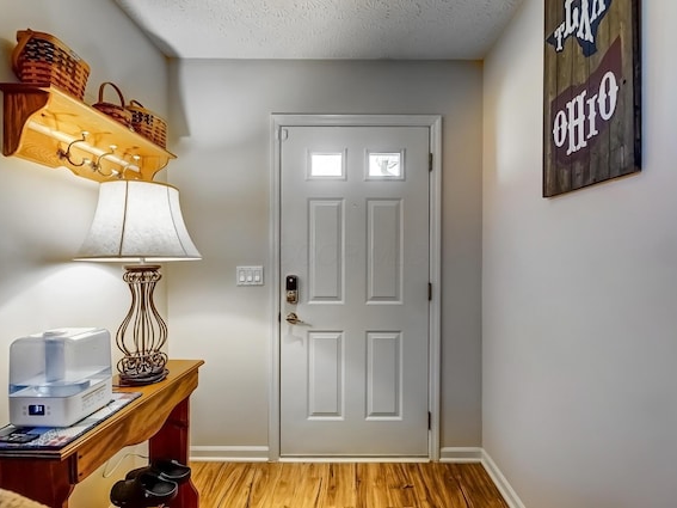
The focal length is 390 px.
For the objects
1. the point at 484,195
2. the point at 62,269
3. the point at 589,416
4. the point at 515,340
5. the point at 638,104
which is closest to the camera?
the point at 638,104

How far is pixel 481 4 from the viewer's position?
70.9 inches

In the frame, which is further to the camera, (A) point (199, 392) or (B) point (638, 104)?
(A) point (199, 392)

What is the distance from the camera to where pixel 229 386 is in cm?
236

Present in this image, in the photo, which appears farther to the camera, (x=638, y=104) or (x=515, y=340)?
(x=515, y=340)

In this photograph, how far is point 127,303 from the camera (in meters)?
1.95

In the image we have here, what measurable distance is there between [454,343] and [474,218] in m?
0.75

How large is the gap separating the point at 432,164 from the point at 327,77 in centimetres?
80

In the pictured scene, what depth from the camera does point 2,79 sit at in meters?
1.27

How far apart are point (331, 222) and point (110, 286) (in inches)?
45.7

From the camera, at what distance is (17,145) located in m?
1.26

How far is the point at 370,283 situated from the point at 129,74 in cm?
166

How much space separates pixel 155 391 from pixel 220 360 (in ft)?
3.04

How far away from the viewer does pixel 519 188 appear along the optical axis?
1.82 metres

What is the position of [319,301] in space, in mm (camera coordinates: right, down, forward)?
(-111, 283, 2335)

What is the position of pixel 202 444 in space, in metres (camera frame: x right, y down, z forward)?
(-0.81, 1.13, 2.37)

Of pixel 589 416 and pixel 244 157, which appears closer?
pixel 589 416

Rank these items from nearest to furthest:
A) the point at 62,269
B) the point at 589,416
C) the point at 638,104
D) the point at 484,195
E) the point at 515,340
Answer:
the point at 638,104 < the point at 589,416 < the point at 62,269 < the point at 515,340 < the point at 484,195

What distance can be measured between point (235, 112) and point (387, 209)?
1063 mm

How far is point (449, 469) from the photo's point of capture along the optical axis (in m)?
2.23

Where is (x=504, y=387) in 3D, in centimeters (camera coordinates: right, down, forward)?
(85, 68, 199)

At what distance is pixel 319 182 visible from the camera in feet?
7.63

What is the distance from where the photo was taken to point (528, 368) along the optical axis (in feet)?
5.64
